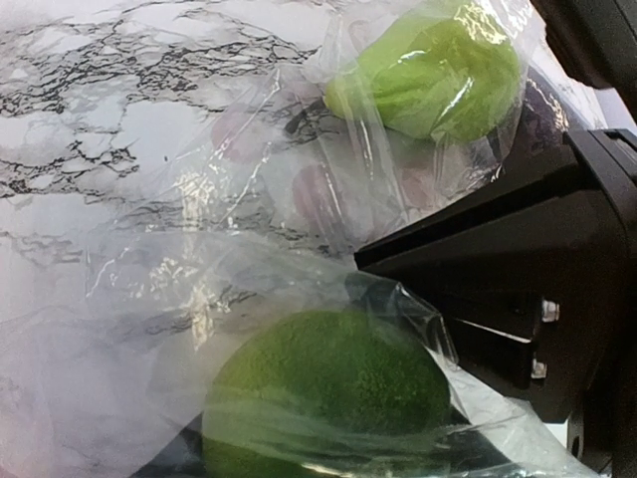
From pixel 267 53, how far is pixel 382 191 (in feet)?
0.28

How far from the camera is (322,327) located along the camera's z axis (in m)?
0.09

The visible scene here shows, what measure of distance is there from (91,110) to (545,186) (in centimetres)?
15.4

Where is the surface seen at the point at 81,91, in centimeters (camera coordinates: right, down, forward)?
(-9.5, -6.0, 9.8)

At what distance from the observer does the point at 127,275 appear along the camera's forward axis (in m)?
0.10

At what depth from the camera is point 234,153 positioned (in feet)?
0.40

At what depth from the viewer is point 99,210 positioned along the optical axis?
0.10m

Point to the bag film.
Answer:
(148, 299)

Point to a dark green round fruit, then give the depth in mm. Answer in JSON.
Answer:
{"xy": [328, 384], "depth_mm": 75}

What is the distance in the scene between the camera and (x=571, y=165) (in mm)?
70

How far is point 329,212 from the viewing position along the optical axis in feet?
0.45

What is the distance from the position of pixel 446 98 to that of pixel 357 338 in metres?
0.11

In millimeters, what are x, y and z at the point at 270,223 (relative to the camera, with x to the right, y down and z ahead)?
(-20, -8, 124)

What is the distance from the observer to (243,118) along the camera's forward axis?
0.415 feet

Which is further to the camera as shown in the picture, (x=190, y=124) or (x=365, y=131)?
(x=365, y=131)

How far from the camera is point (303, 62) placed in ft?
0.48

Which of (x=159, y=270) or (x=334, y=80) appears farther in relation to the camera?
(x=334, y=80)

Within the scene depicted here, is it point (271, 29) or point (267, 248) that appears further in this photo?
point (271, 29)

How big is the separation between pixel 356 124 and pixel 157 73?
0.09 meters
